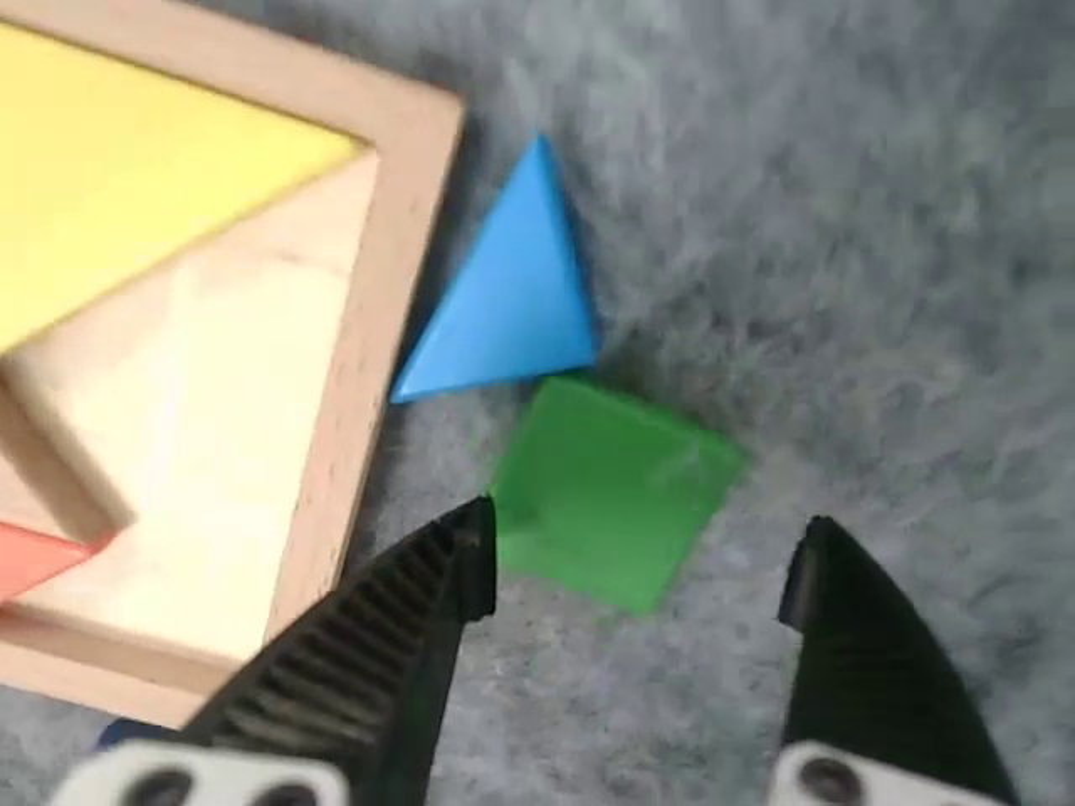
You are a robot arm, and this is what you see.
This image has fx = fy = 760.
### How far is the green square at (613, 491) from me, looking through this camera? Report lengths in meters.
That's 0.124 m.

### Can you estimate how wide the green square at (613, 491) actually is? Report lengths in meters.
Looks like 0.034 m.

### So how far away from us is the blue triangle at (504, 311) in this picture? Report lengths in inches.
It's roughly 4.5 in from the lens.

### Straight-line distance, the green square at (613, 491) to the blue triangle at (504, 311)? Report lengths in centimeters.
Straight line: 3.5 cm.

